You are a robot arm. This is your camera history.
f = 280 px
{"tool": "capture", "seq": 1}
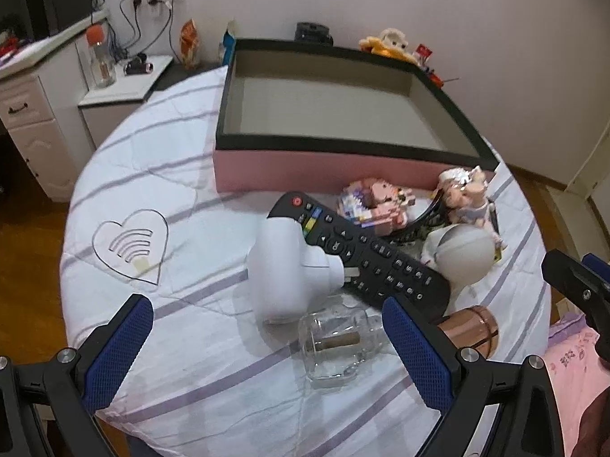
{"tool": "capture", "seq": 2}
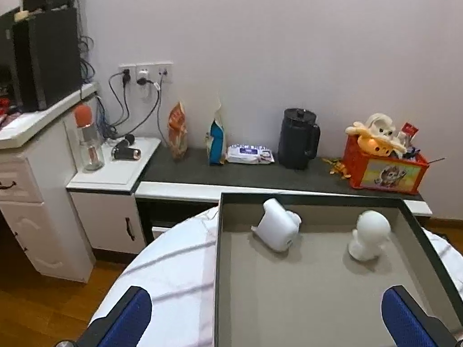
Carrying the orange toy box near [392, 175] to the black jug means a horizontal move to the left in the frame.
